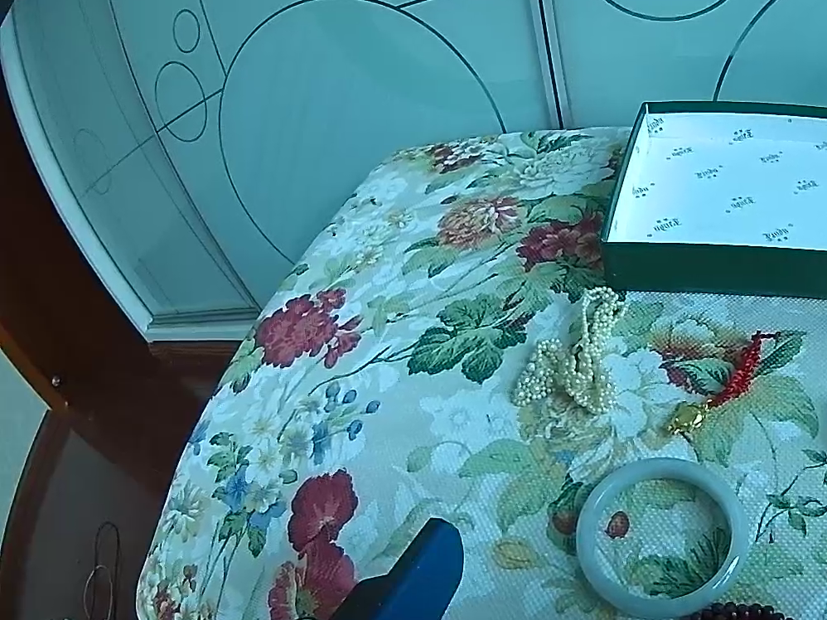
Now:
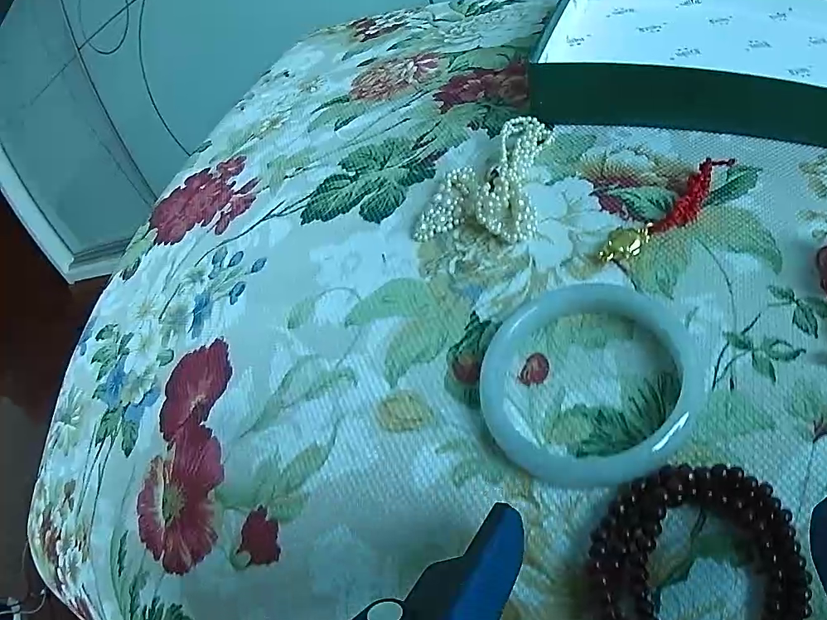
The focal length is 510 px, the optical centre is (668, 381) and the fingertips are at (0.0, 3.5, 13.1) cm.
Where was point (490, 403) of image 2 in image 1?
[584, 551]
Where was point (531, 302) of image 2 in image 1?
[614, 469]
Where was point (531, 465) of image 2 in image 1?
[615, 600]
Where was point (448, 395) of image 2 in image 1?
[550, 543]
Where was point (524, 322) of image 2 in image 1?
[610, 487]
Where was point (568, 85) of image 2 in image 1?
[637, 261]
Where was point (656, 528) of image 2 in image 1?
out of view
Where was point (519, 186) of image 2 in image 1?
[600, 359]
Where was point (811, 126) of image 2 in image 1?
out of view
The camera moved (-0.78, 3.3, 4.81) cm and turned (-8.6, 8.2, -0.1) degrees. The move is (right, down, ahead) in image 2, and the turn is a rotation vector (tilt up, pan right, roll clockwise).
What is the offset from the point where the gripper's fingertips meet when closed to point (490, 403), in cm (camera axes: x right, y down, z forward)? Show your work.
Match in image 1: (584, 551)
Lens distortion: too large to triangulate
Depth ≈ 14.6 cm
Right of the camera ≈ -5.3 cm
Down from the camera ≈ 0.7 cm
From the fingertips = (right, down, depth) - fingertips = (-5.3, 0.7, 14.6) - (0.0, 3.5, 13.1) = (-5.3, -2.8, 1.5) cm
If I closed now, would that point be between the fingertips? no
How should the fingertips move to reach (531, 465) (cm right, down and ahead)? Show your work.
Match in image 1: (615, 600)
Lens distortion: too large to triangulate
Depth ≈ 14.2 cm
Right of the camera = (x - centre x) * depth / focal length = (531 - 668) * 14.2 / 510 = -3.8 cm
Down from the camera = (y - centre y) * depth / focal length = (465 - 381) * 14.2 / 510 = 2.3 cm
From the fingertips = (right, down, depth) - fingertips = (-3.8, 2.3, 14.2) - (0.0, 3.5, 13.1) = (-3.8, -1.2, 1.1) cm
If I closed now, would that point be between the fingertips? maybe
